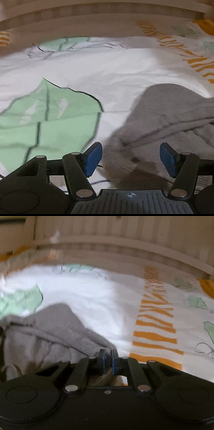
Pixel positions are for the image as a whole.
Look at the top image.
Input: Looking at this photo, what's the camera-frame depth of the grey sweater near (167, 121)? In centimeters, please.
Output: Looks like 19.2 cm.
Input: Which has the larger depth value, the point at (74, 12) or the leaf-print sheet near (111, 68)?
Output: I'd go with the point at (74, 12).
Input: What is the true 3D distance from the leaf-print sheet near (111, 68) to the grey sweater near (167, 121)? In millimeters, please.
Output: Approximately 237 mm.
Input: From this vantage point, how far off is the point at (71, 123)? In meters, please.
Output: Approximately 0.242 m.
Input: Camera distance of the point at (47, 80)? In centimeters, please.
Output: I'd say 36.0 cm.
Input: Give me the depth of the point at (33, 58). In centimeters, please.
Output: The point at (33, 58) sits about 49.9 cm away.
